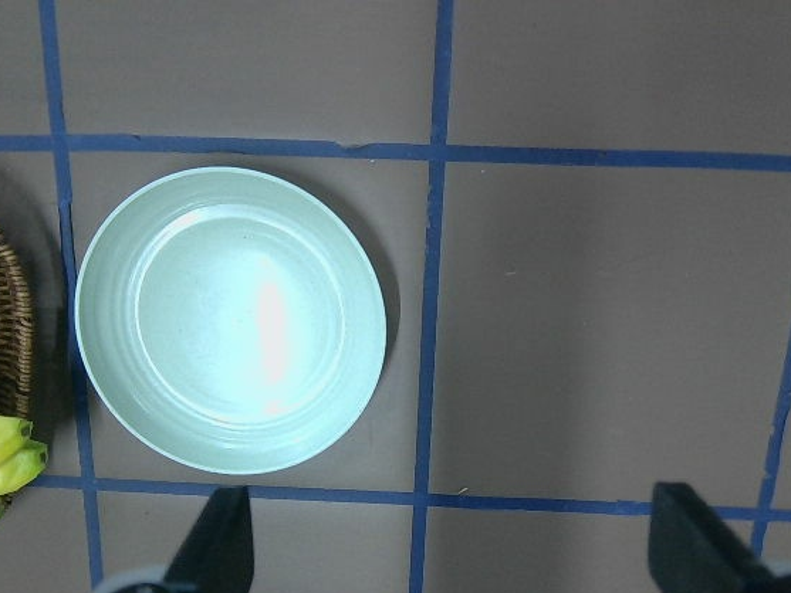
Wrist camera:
So is the pale mint plate at column 232, row 318 left of the fingers, or right of them?
Answer:
Left
What's the remaining forward stroke to the pale mint plate at column 232, row 318 in inches?
Answer:
10.8 inches
